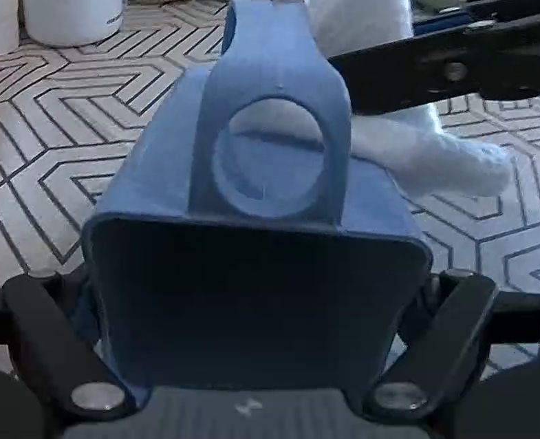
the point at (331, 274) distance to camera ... 9.9 centimetres
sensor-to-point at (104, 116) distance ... 26.6 centimetres
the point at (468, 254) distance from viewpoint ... 21.2 centimetres
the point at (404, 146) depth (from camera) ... 13.2 centimetres
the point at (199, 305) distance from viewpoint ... 10.0 centimetres
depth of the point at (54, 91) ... 28.3 centimetres
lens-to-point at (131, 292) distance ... 9.8 centimetres
